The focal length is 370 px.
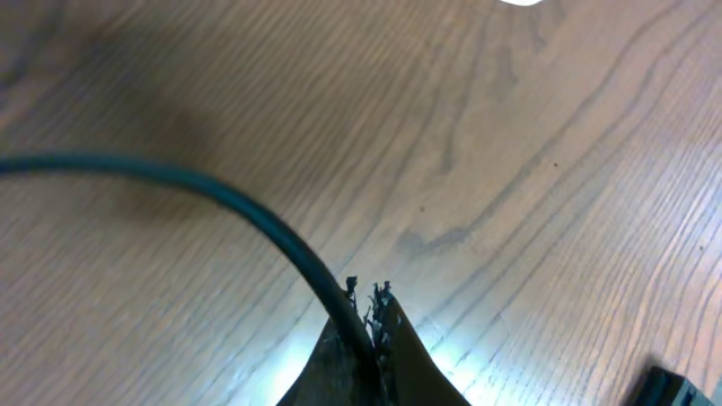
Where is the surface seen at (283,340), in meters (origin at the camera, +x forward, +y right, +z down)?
(0.192, -0.039, 0.073)

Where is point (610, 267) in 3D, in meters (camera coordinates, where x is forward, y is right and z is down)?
(0.248, 0.173, 0.046)

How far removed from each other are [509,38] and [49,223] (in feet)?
0.91

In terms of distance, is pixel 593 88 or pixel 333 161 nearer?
pixel 333 161

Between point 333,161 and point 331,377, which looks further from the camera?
point 333,161

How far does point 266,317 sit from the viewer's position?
0.627ft

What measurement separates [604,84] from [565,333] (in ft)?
0.57

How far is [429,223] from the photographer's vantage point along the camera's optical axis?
0.22 meters

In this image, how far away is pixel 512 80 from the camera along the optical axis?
23.6 cm

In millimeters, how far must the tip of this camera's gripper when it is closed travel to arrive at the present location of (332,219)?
111

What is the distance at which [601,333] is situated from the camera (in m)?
0.24

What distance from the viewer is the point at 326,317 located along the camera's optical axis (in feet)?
0.65

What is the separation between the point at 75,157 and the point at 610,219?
0.32 m

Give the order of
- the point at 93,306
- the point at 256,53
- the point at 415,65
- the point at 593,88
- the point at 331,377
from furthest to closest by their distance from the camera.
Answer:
the point at 593,88 → the point at 415,65 → the point at 256,53 → the point at 93,306 → the point at 331,377

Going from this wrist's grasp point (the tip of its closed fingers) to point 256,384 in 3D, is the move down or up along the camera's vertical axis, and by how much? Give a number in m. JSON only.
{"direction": "down", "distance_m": 0.060}

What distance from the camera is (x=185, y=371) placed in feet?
0.59

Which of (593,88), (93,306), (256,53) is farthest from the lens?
(593,88)

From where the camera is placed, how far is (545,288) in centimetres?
23.4

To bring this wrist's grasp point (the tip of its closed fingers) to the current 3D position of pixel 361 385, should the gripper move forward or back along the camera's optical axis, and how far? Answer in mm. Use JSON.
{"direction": "back", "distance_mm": 33}

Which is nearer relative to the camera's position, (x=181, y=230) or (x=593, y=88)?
(x=181, y=230)

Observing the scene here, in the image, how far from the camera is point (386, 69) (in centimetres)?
21.4

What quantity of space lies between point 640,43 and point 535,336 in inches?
8.86

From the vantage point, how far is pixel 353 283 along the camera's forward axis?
203 mm

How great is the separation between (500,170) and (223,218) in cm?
16.7

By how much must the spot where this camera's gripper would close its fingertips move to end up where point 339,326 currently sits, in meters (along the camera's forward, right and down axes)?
(-0.009, -0.004, -0.006)

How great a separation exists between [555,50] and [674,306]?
7.93 inches

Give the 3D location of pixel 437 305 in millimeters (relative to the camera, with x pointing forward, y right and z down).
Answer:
(215, 47, 61)
